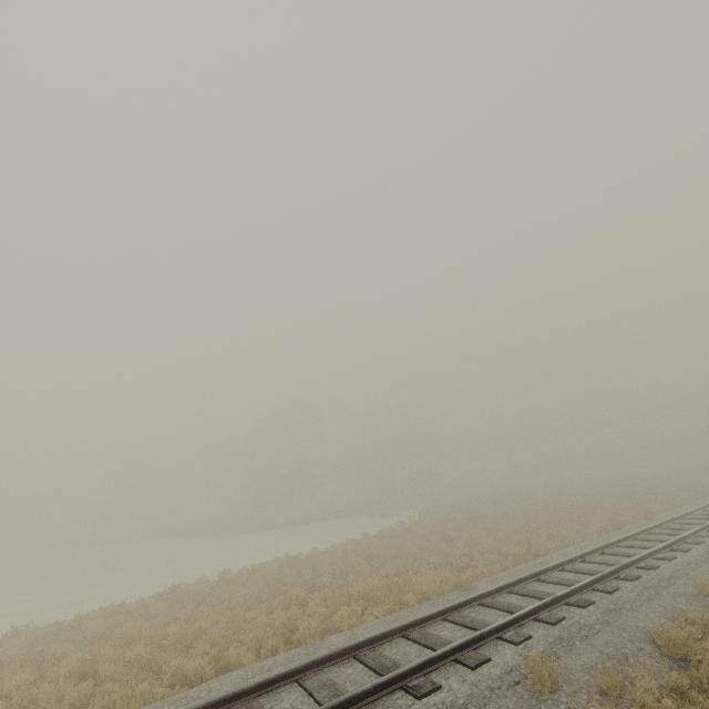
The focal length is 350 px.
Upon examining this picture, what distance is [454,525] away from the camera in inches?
922

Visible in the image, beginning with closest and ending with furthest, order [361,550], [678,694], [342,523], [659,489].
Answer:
1. [678,694]
2. [361,550]
3. [659,489]
4. [342,523]

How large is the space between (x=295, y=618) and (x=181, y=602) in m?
5.64

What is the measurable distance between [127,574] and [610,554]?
100 feet

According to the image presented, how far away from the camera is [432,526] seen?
84.0 feet

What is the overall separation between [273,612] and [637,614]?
33.8ft

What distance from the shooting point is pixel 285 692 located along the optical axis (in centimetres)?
613

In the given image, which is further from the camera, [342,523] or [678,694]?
[342,523]

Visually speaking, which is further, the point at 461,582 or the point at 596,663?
the point at 461,582

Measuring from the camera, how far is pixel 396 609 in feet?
34.6

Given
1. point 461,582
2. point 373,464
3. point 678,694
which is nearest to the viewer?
point 678,694

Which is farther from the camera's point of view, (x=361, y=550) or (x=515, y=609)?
(x=361, y=550)

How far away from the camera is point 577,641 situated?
6883mm

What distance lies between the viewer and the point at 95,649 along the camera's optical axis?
32.5 ft

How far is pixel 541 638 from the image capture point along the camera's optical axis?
6.93m

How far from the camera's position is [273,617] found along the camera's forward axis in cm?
1091
